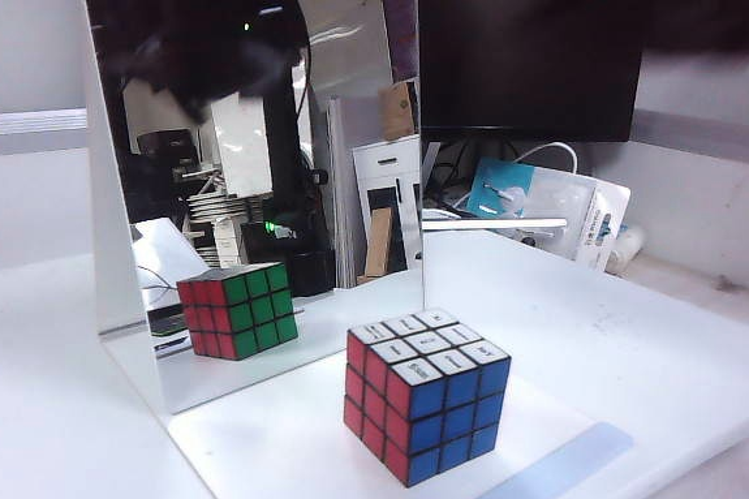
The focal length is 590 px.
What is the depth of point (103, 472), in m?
0.277
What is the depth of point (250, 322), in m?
0.365
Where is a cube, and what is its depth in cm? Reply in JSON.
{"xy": [423, 377], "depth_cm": 25.4}
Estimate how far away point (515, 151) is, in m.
0.706
